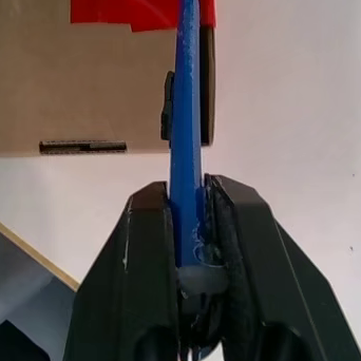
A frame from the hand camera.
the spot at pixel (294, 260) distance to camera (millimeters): 68
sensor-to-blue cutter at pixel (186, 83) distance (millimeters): 103
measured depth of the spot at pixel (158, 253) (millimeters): 67
